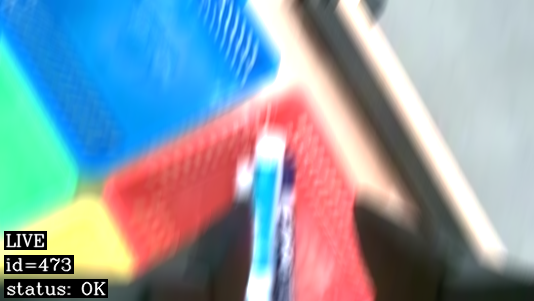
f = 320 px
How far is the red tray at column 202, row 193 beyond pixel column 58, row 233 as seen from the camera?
52mm
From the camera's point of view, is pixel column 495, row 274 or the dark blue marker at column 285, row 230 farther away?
the dark blue marker at column 285, row 230
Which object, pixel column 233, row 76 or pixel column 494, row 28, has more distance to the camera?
pixel column 494, row 28
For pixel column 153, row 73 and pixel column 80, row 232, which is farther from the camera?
pixel column 153, row 73
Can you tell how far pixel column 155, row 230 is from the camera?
177mm
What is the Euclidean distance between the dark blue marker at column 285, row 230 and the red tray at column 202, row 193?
59mm
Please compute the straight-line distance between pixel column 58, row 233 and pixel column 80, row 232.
21mm
